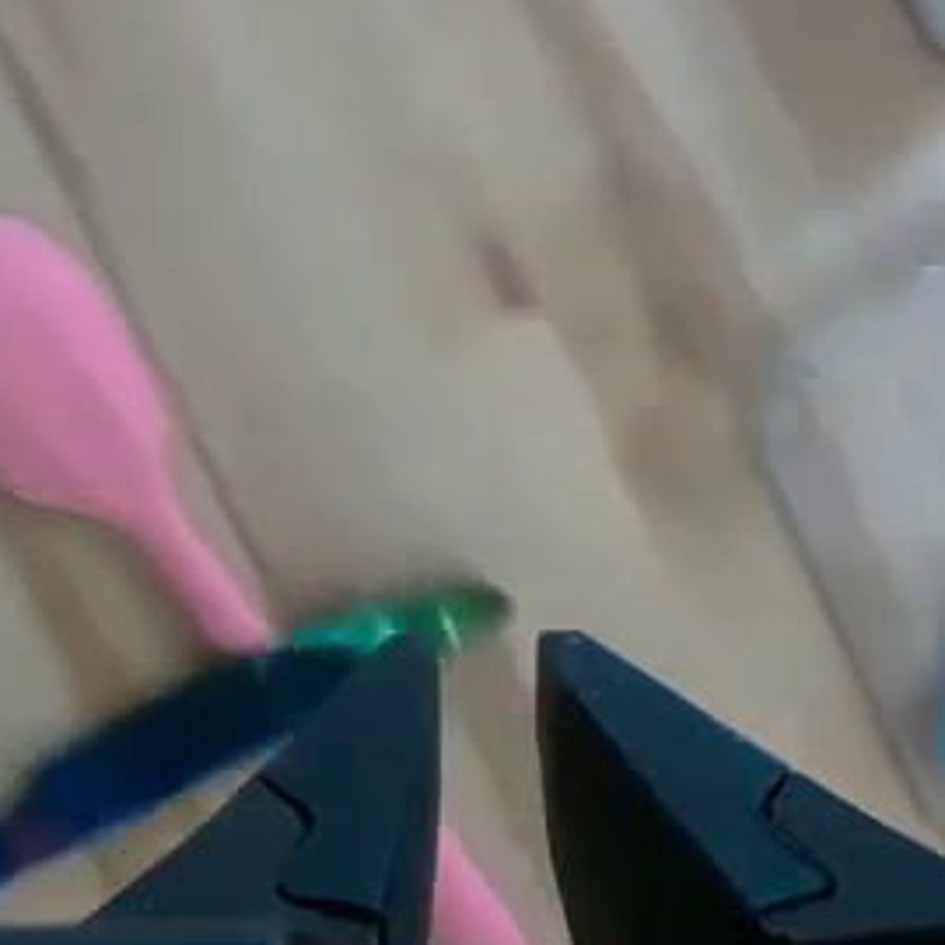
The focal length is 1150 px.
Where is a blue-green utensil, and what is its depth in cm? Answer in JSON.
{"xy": [145, 775], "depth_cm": 22.3}
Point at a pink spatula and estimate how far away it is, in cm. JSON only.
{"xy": [40, 400], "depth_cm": 22.8}
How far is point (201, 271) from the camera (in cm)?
24.5
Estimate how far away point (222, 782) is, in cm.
23.5
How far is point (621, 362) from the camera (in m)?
0.27
